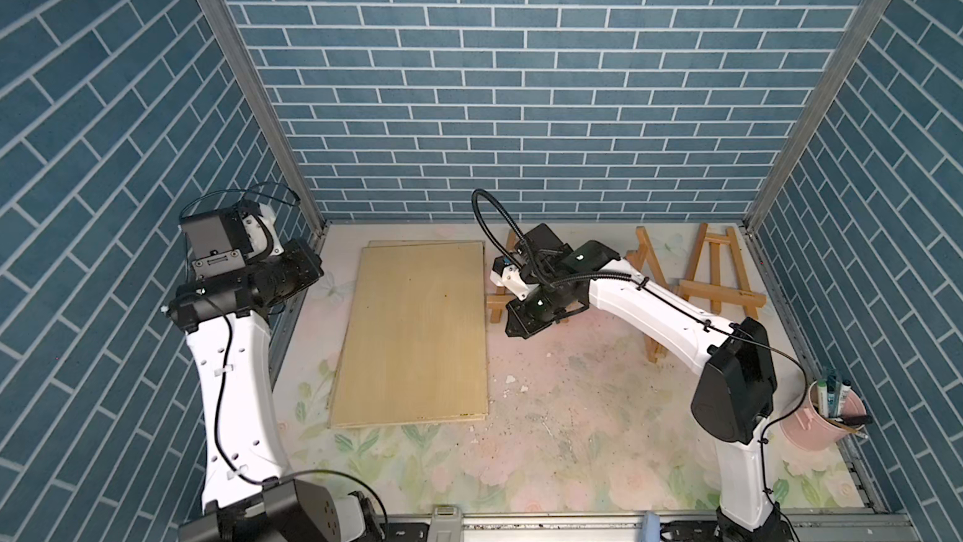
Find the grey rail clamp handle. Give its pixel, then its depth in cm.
(443, 532), 73.9 cm
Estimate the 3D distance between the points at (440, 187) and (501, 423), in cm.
61.0
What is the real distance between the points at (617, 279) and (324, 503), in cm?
41.5
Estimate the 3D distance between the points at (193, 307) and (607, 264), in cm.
48.1
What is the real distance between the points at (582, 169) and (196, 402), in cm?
92.2
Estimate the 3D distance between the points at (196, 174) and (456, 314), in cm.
55.1
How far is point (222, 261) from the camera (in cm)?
52.2
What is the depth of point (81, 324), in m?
0.586
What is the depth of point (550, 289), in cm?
64.3
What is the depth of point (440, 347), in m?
0.975
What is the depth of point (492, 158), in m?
1.108
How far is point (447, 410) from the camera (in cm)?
88.4
